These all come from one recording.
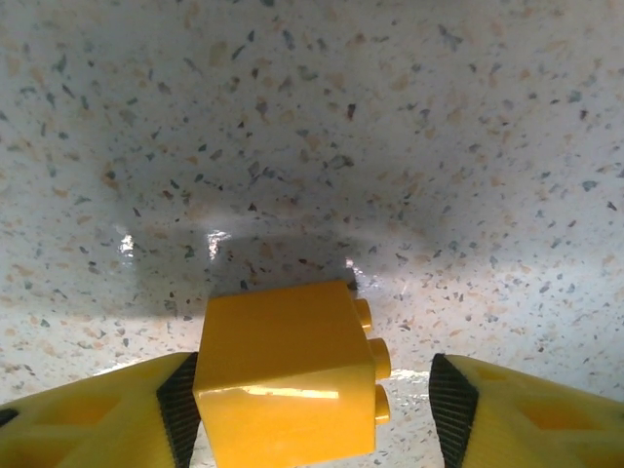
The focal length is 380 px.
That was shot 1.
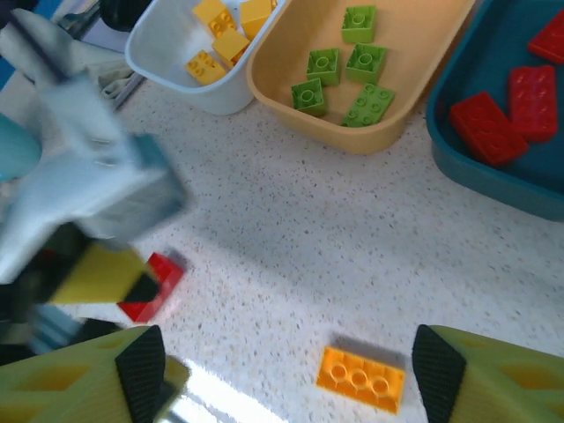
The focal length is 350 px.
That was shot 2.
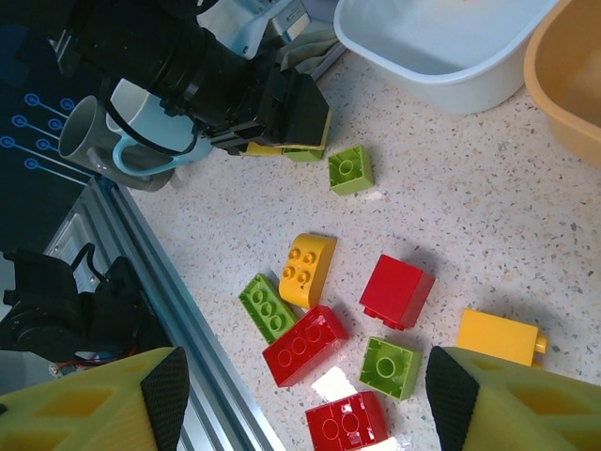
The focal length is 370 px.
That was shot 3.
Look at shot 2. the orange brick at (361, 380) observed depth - 0.262m
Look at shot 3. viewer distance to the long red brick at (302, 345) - 0.280m
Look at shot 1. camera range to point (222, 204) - 0.092m
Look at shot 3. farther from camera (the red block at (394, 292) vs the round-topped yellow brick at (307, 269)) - The round-topped yellow brick
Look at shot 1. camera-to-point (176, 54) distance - 0.077m
